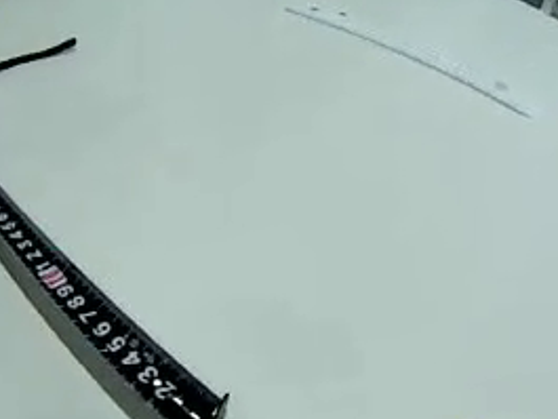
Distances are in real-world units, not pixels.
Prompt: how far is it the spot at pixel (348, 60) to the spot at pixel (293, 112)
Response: Approximately 12.4 centimetres.

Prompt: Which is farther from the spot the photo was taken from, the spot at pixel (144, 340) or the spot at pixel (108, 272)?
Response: It's the spot at pixel (108, 272).

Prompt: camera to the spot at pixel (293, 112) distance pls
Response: Roughly 33.1 centimetres from the viewpoint.

